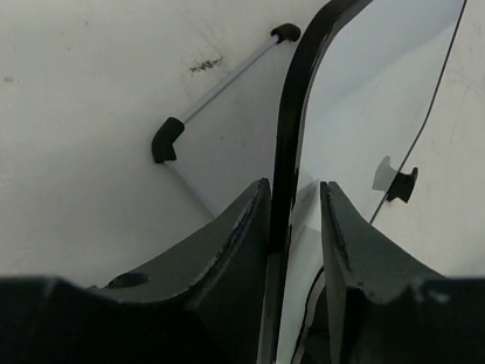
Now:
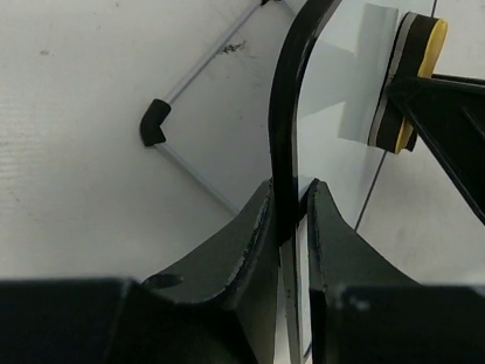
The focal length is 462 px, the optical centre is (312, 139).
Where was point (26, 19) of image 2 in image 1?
out of view
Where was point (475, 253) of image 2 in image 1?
[454, 257]
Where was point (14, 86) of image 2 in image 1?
out of view
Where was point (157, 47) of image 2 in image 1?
[131, 67]
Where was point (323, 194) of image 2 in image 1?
on the gripper
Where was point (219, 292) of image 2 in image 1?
on the gripper
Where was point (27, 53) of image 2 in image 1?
out of view
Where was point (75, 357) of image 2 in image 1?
on the gripper
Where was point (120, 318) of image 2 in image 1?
on the gripper
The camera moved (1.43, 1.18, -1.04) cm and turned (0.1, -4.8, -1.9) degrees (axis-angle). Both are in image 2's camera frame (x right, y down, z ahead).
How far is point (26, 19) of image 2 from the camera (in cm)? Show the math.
Same point in image 1: out of view, so can't triangulate
Depth by eye: about 21.6 cm
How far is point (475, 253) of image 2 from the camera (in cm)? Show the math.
Same point in image 1: (454, 257)
Lens distortion: small
Without the rotation = (454, 257) rotated by (-0.1, 4.8, 1.9) degrees = (493, 267)
Disparity in x = 493 - 475 = 18 px
Pixels from centre = 493 - 312 = 181 px
Depth = (focal length * move right - pixels from centre * move ahead) / disparity = (462 * 1.43 - 181 * (-1.04)) / 18 = (660.66 - (-188.24)) / 18 = 848.9 / 18 = 47.2 cm
